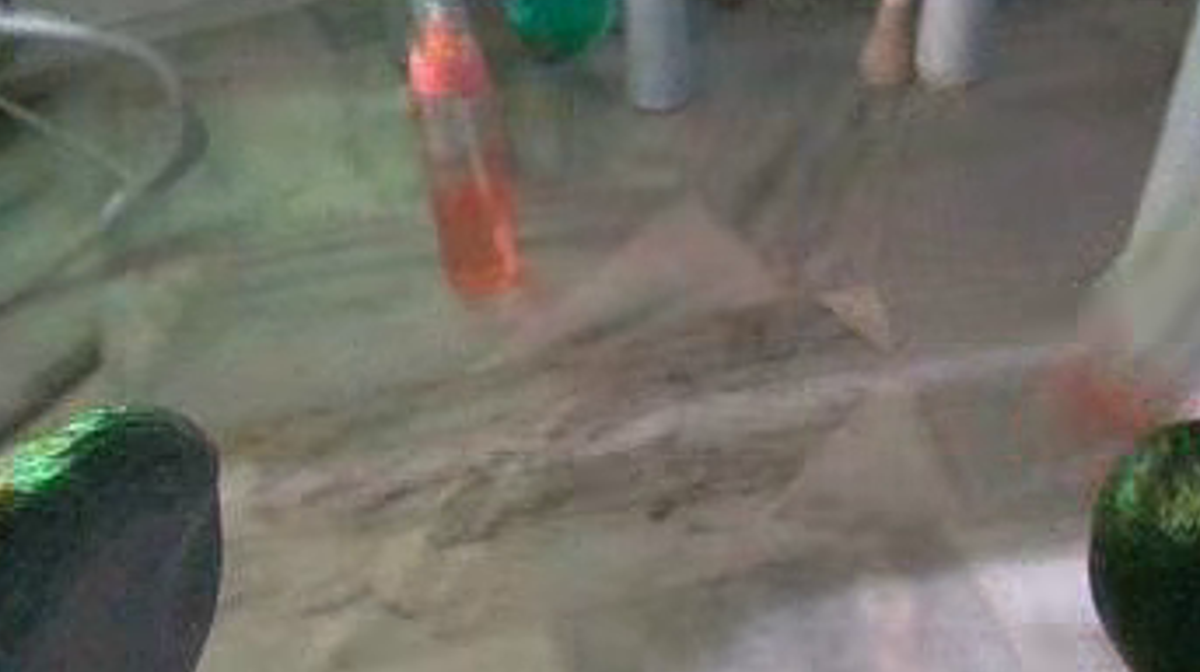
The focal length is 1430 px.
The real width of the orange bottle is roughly 0.08 m.
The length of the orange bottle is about 0.27 m.
